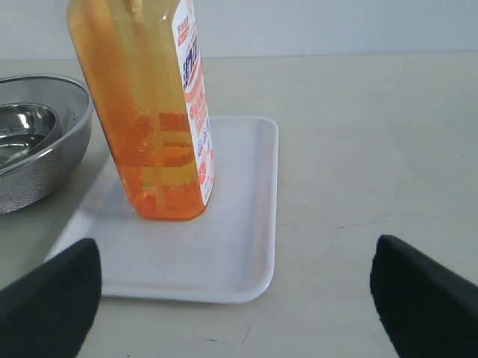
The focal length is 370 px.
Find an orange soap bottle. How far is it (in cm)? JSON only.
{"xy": [149, 127], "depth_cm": 29.6}
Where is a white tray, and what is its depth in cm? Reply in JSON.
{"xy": [239, 224], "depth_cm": 35.3}
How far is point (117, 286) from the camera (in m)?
0.112
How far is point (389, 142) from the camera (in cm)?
44.0
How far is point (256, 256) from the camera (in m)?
0.322
